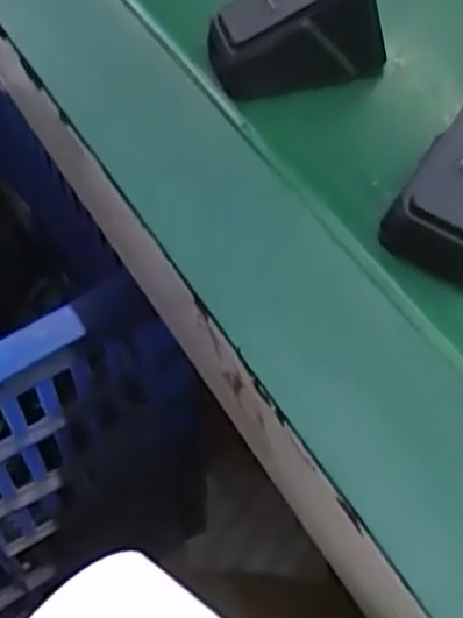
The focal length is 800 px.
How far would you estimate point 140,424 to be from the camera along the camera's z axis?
0.575 meters

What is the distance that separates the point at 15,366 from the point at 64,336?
0.024 m

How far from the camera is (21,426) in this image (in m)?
0.421

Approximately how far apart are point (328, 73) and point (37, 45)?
155 millimetres

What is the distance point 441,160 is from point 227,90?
100 millimetres

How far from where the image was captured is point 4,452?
0.419 metres

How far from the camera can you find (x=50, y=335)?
35.3cm

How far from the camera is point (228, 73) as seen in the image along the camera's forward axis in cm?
31.3

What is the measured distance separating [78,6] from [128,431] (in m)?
0.302

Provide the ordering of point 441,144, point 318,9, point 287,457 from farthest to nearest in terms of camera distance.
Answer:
point 318,9, point 441,144, point 287,457

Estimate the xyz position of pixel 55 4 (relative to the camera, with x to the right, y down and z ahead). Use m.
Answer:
(-0.083, -0.143, 0.371)

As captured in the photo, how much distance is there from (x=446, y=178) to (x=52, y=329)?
18.5 centimetres

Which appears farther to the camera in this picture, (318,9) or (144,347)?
(144,347)

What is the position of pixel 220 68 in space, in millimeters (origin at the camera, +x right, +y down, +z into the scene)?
(-4, -97, 319)

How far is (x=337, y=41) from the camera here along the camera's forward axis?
31.1 cm

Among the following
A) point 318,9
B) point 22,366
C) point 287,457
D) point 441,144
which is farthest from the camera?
point 22,366

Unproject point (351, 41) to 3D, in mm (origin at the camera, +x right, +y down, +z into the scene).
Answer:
(47, -105, 312)

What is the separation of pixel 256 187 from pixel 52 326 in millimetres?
110

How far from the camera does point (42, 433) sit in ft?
1.396

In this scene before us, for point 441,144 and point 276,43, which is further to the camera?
point 276,43

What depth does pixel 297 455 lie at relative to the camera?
235mm

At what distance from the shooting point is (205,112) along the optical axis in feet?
1.183

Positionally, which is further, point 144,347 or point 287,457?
point 144,347
